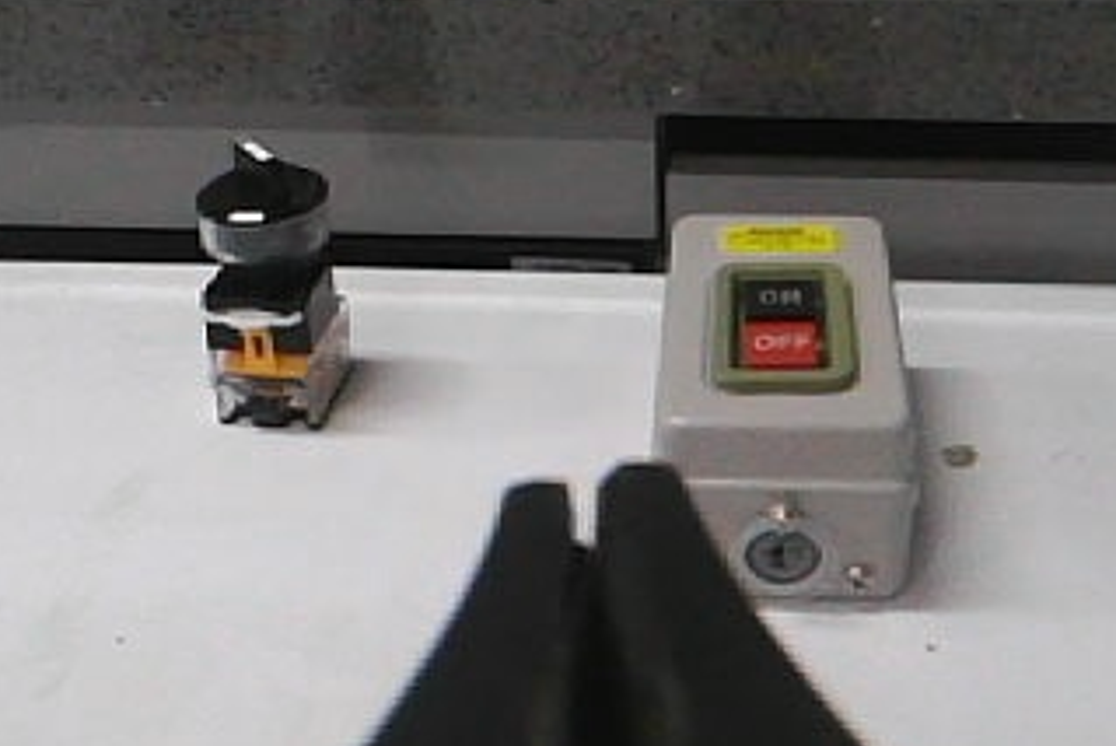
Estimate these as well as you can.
Operator: What's the camera's distance to the grey boxy switch housing seen at (x=785, y=411)?
1. 12.9 cm
2. 26.5 cm
3. 18.5 cm
4. 38.0 cm
Robot: 4.
Operator: To grasp the grey boxy switch housing seen at (x=785, y=411), what opening width is needed?
1. 5.6 cm
2. 2.7 cm
Robot: 1.
